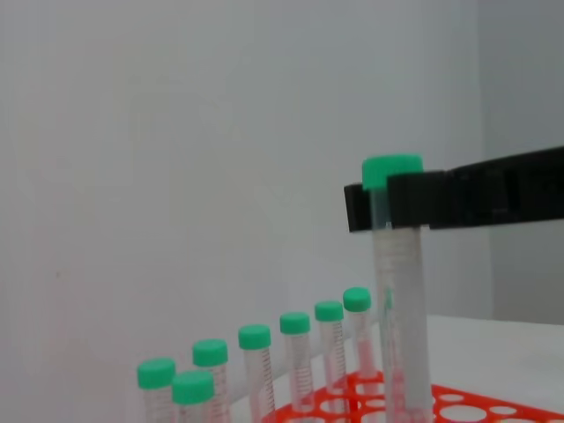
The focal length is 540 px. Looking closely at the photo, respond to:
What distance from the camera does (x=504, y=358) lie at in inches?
23.36

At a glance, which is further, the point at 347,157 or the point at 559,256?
the point at 559,256

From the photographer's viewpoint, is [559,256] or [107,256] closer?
[107,256]

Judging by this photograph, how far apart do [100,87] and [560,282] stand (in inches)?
36.33

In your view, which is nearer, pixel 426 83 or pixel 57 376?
pixel 57 376

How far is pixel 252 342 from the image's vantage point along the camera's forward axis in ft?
1.112

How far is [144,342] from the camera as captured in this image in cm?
48.9

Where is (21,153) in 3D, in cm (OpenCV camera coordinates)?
(-19.5, -4.6, 41.6)

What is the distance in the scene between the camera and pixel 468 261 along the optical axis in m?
1.037

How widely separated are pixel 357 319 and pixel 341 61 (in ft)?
1.421

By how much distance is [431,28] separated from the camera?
91.2 centimetres

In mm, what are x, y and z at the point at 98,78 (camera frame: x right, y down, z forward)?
(-153, -116, 465)

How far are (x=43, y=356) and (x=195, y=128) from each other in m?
0.251

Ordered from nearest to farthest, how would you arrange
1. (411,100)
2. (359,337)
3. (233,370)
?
(359,337) < (233,370) < (411,100)

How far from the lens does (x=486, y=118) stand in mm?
1034

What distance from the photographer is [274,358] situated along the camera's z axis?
0.604m

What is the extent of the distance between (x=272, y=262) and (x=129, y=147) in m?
0.216

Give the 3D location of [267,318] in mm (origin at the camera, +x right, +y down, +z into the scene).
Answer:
(-10, 119, 607)

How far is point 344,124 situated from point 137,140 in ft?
1.063

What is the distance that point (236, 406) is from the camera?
0.521 meters

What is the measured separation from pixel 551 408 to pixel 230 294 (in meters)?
0.313

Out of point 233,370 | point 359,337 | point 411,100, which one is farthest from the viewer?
point 411,100

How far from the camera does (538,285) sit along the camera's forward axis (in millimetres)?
1054
